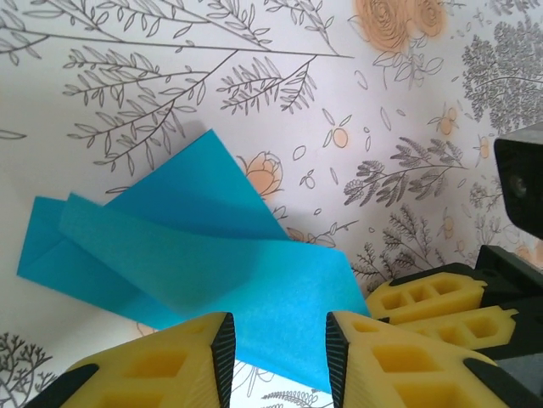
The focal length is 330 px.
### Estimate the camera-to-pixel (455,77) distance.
about 21.0 cm

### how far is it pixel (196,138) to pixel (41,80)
about 4.8 cm

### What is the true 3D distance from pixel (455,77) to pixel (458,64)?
about 1.0 cm

